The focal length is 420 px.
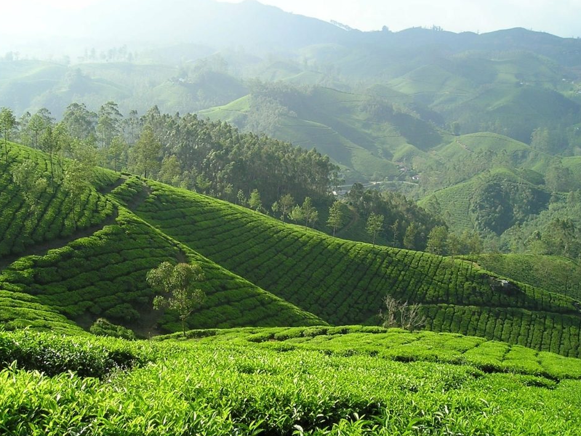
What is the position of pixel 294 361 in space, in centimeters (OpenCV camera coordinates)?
(15, 581, 1696)

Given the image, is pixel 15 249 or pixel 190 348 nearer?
pixel 190 348

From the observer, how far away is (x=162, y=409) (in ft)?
23.5

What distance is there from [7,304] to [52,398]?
108 ft

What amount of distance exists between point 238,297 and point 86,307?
17.2 meters

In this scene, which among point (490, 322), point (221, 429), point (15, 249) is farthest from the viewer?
point (490, 322)

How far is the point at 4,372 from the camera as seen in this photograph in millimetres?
7812

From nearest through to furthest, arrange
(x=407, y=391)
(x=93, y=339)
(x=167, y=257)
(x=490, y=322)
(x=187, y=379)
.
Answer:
(x=187, y=379) → (x=407, y=391) → (x=93, y=339) → (x=167, y=257) → (x=490, y=322)

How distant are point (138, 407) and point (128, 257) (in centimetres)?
4343

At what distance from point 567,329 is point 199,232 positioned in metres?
61.1

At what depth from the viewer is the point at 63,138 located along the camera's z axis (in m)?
71.9

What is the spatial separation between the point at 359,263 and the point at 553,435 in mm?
66316

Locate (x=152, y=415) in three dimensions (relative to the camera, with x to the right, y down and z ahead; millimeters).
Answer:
(-2285, 3272, 6891)

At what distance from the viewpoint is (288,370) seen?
13.8 meters

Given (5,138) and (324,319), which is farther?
(5,138)

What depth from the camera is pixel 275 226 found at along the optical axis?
78.5 meters

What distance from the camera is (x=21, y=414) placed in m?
6.46

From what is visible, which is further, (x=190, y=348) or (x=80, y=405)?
(x=190, y=348)

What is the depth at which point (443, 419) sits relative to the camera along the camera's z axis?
859cm

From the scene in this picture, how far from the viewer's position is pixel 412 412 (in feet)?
30.6

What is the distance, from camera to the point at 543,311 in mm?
73609

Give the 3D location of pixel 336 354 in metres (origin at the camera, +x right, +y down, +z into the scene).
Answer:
(2.96, 8.85, 27.30)

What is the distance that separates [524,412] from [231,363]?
8.26 metres
